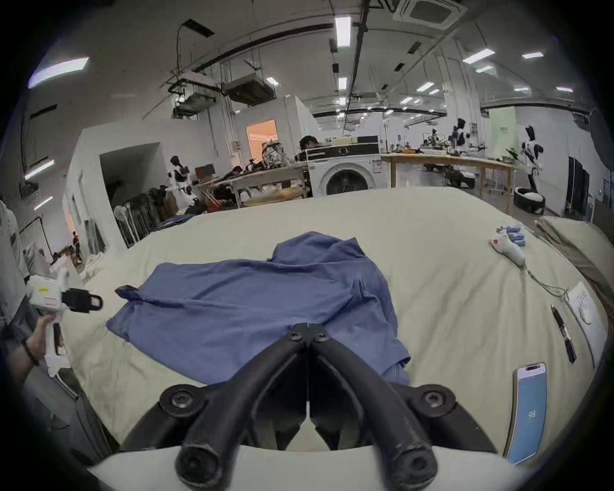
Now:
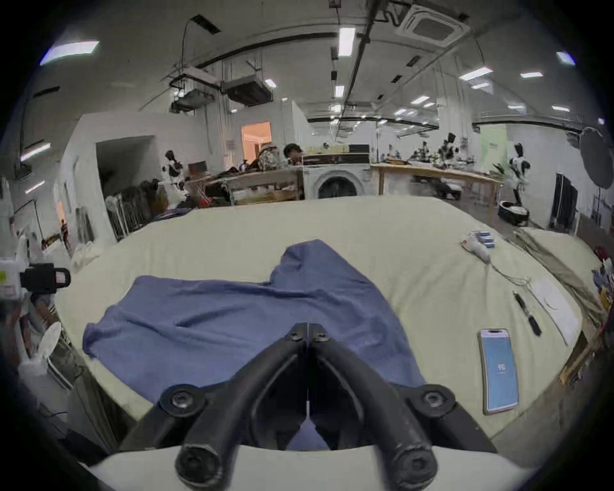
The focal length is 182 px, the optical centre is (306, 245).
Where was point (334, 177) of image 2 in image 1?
[342, 171]
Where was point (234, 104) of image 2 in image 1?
[236, 105]
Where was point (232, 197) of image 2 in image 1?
[239, 198]
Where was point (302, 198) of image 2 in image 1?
[310, 194]
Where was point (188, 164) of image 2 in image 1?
[195, 168]
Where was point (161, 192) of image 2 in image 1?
[169, 198]
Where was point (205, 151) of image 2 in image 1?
[212, 154]
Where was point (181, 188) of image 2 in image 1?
[189, 192]
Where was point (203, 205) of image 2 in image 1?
[212, 208]
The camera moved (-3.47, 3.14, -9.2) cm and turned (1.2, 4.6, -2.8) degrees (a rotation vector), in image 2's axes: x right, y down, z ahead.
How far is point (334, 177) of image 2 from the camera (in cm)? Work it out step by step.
In image 1: (342, 171)
Lens distortion: small
Corrected for the turn = (342, 171) rotated by (-1.2, -4.6, 2.8) degrees = (330, 178)
Parallax in x = 330 - 334 = -4 px, too small to triangulate
Depth ≈ 150.0 cm
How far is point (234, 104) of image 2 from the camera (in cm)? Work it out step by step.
In image 1: (236, 105)
Lens distortion: too large to triangulate
Depth ≈ 500.8 cm
